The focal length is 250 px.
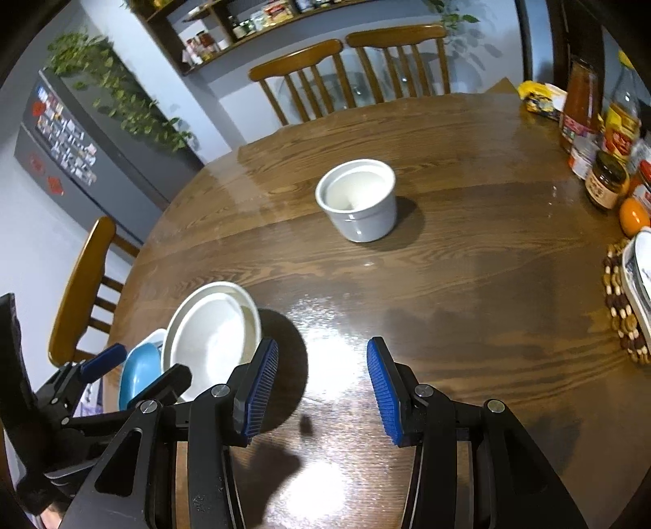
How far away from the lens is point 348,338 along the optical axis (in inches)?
9.09

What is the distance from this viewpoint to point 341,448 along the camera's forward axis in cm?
18.0

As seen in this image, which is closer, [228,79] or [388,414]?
[388,414]

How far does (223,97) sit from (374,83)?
82.8 centimetres

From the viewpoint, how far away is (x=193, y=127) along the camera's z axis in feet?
3.469

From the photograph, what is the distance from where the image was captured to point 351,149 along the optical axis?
1.254 ft

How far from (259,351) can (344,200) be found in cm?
21.4

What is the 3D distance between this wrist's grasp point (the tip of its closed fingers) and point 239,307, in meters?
0.123

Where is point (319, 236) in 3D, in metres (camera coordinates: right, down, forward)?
(-0.004, -0.052, 0.307)

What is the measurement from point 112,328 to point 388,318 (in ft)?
1.871

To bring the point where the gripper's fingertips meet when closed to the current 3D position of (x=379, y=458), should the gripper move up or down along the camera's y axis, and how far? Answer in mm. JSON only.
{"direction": "down", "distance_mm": 113}

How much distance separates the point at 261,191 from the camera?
408 mm

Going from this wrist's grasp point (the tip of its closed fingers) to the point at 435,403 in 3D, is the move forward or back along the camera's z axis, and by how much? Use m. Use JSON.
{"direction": "back", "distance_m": 0.057}

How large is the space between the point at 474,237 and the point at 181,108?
1.433m

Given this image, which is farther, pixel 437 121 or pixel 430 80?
pixel 430 80

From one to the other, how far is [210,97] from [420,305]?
1466mm

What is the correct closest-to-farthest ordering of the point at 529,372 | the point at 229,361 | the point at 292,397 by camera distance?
the point at 529,372, the point at 292,397, the point at 229,361

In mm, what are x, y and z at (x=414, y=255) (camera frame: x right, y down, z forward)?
(95, -24, 248)

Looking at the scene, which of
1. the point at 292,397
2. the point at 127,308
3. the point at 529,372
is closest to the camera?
the point at 529,372

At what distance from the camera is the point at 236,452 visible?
20.5cm

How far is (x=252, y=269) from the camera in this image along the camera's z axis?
1.054ft

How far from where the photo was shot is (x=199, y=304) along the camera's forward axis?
9.92 inches

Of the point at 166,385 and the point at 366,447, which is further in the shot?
the point at 366,447

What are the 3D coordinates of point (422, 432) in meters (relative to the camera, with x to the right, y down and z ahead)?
(0.031, 0.048, 0.063)

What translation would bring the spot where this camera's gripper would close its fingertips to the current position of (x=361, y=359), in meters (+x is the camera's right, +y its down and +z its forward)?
(0.033, 0.037, 0.087)

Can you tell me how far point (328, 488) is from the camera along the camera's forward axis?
163mm
